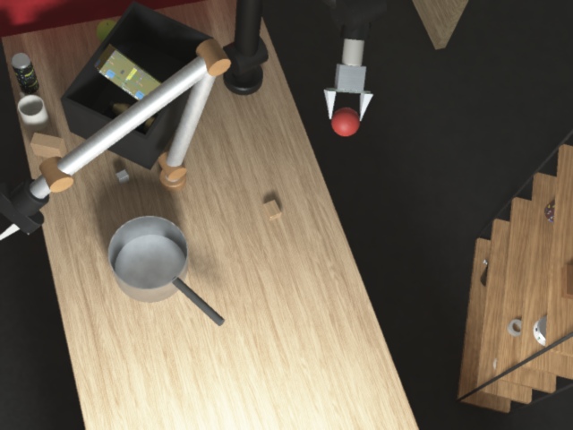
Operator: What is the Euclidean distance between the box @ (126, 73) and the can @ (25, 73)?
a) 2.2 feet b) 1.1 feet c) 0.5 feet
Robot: b) 1.1 feet
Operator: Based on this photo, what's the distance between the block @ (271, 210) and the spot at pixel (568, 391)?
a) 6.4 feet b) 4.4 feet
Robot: b) 4.4 feet
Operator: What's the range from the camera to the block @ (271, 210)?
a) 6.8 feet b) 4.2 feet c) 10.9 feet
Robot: a) 6.8 feet
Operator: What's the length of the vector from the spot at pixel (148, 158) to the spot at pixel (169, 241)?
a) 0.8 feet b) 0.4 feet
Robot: a) 0.8 feet
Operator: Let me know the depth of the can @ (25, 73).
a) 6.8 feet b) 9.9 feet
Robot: a) 6.8 feet
